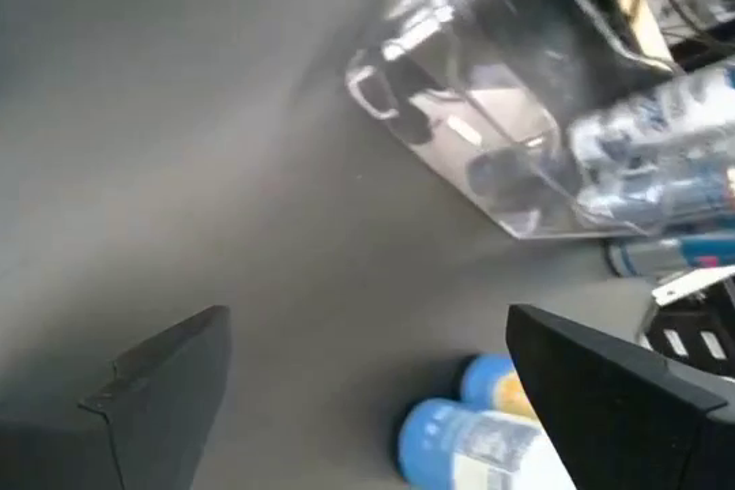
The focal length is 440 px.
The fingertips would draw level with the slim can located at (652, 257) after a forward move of 12.1 in.
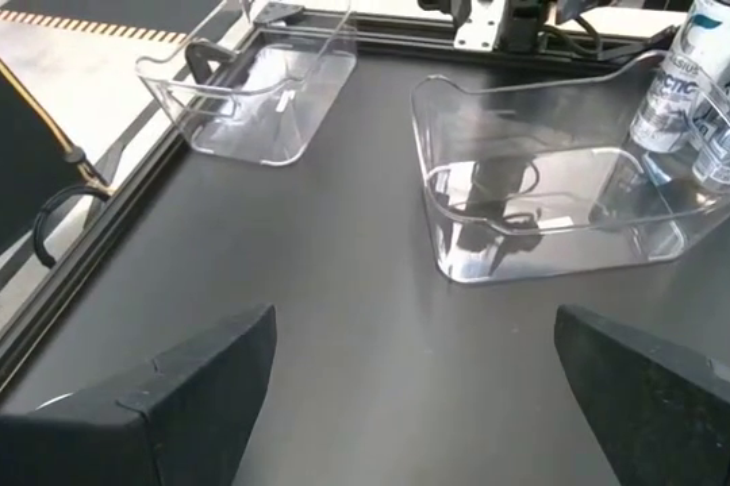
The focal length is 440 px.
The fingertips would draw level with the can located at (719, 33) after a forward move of 11.9 in.
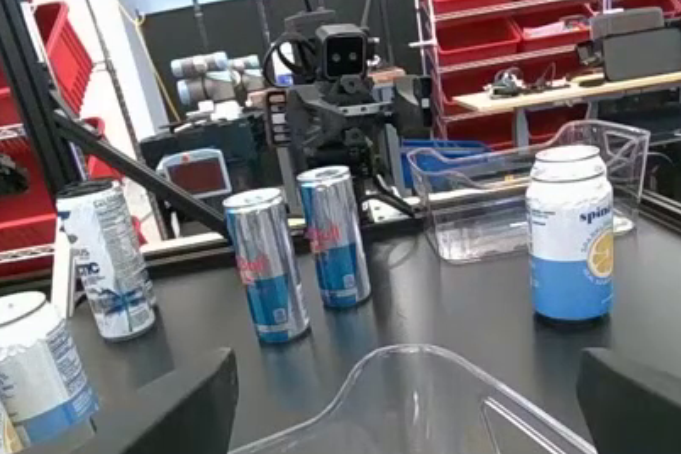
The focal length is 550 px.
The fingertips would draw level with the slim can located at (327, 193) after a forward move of 16.8 in.
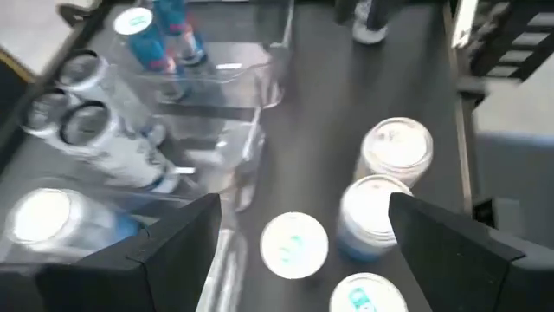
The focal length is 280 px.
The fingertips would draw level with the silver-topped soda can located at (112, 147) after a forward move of 6.3 in.
